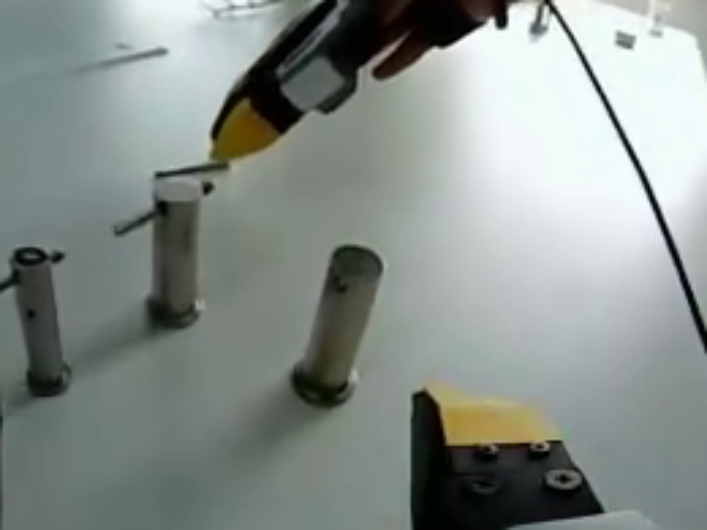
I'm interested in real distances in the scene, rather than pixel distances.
Straight-line distance, point 164,148 to point 240,379? Tell me briefly. -> approx 208 millimeters
Can you tell me which is farther away, point 194,72 or point 164,148? Answer in a sentence. -> The more distant is point 194,72.
What's the range from the camera to point 278,444? Answer in a sentence. -> Its depth is about 209 millimeters.
Depth to point 99,186, please. Answer in a sentence. -> The camera is 319 millimeters from point 99,186.
What's the camera's distance to point 156,430? Tell me briefly. -> Roughly 200 millimeters.
Using depth, how far is point 99,186 from point 156,430? Answer in a sentence. -> I get 181 millimeters.
